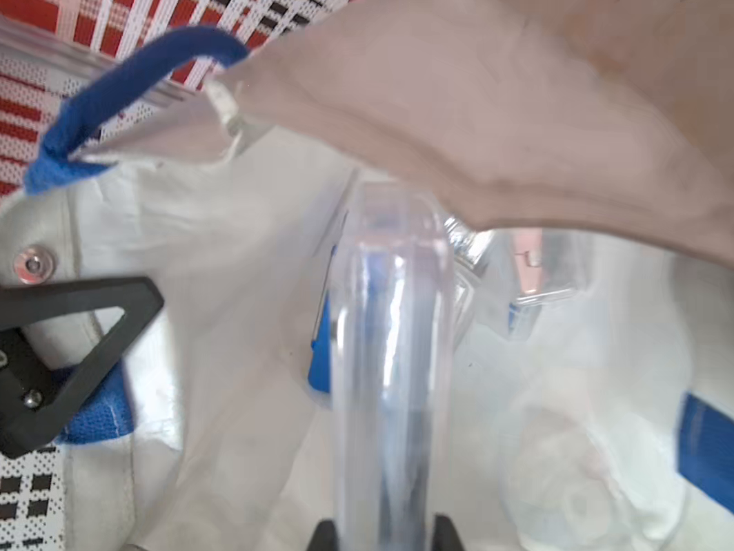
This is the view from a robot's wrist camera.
The surface at (47, 268) is how far from the surface at (154, 476)?
[A] 6.4 centimetres [B] 10.5 centimetres [C] 3.8 centimetres
[B] 10.5 centimetres
Which is the closer of the two, the surface at (98, 299) or the surface at (248, 23)?
[A] the surface at (248, 23) [B] the surface at (98, 299)
[B] the surface at (98, 299)
Tell me how much more distant the surface at (260, 14) is than the surface at (154, 476).
[A] 91.8 centimetres [B] 40.9 centimetres [C] 61.3 centimetres [D] 27.3 centimetres
[B] 40.9 centimetres
Where along the depth axis is the surface at (47, 268), counting from the camera?
[A] 44.9 centimetres [B] 28.9 centimetres [C] 18.6 centimetres
[C] 18.6 centimetres
Compute the depth of the surface at (147, 465) in camera coordinates.
[A] 22.3 centimetres [B] 44.6 centimetres [C] 89.4 centimetres [D] 11.1 centimetres
[A] 22.3 centimetres
Distance, the surface at (112, 315) to the surface at (248, 23)?
[A] 10.1 centimetres [B] 31.8 centimetres [C] 18.0 centimetres [D] 56.3 centimetres
[D] 56.3 centimetres
How far away does the surface at (112, 315) sit from the point where this was shot?
[A] 40.0 centimetres [B] 20.1 centimetres
[B] 20.1 centimetres
